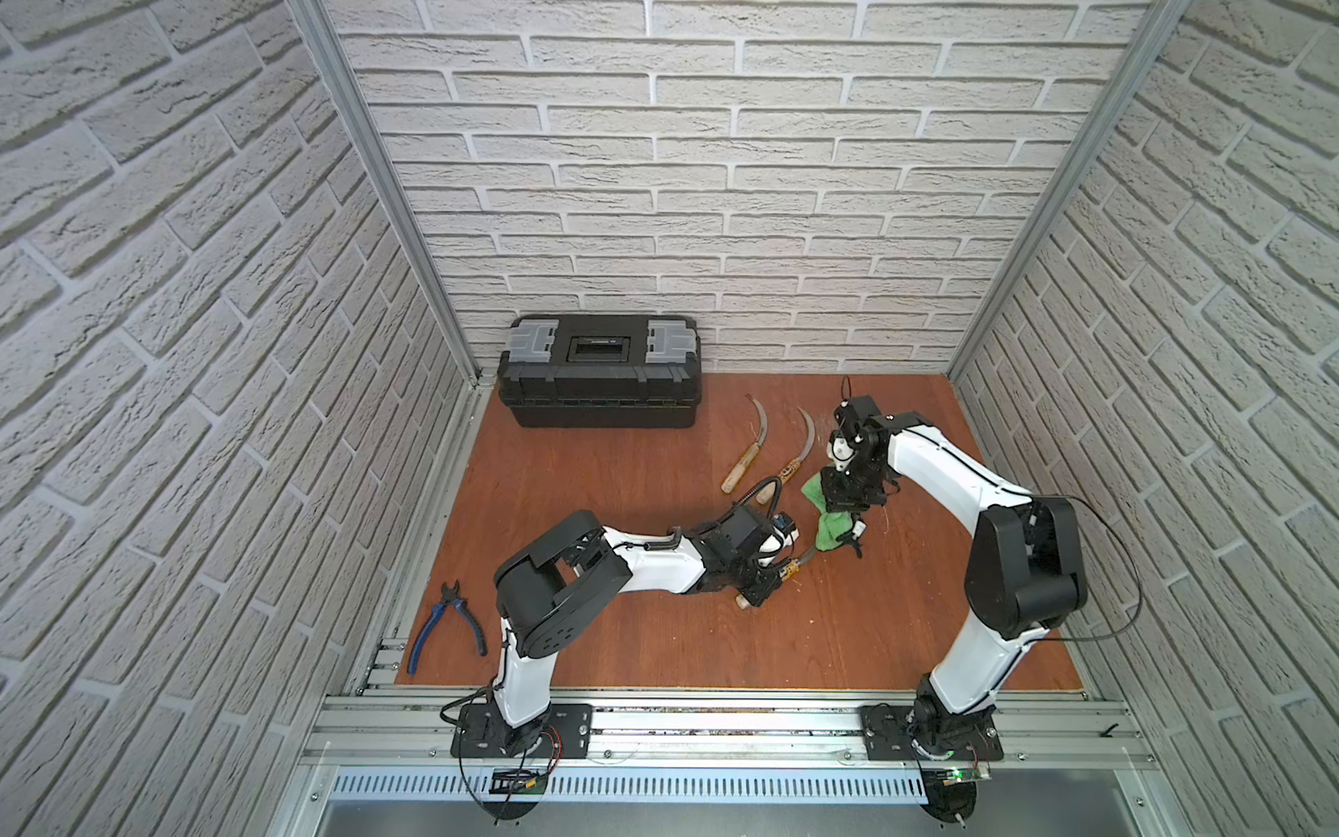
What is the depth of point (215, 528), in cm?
58.6
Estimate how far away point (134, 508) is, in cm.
49.9
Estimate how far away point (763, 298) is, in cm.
111.9
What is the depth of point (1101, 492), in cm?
82.0
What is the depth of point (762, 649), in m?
0.837
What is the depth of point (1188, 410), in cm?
68.0
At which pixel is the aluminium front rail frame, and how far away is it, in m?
(660, 763), 0.741 m
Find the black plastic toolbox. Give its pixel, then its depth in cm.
(555, 371), 99.7 cm
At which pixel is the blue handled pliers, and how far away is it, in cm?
(448, 598), 87.2 cm
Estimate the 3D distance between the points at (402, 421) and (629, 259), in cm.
54.8
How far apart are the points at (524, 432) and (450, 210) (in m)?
0.459
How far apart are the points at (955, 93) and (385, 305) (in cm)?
103.1
